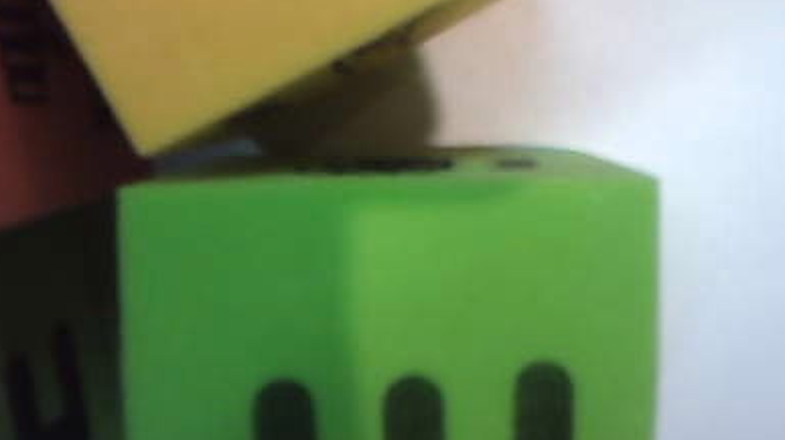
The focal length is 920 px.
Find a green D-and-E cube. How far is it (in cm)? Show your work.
Location: (394, 359)
Endpoints: (126, 372), (654, 372)
Size in the image = 654 − 126 = 528 px
True size ≈ 4.9 cm
Distance from the camera = focal length × true size / size in the image = 920 × 4.9 / 528 = 8.5 cm
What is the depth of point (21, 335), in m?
0.107
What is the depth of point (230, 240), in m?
0.084
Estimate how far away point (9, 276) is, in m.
0.106
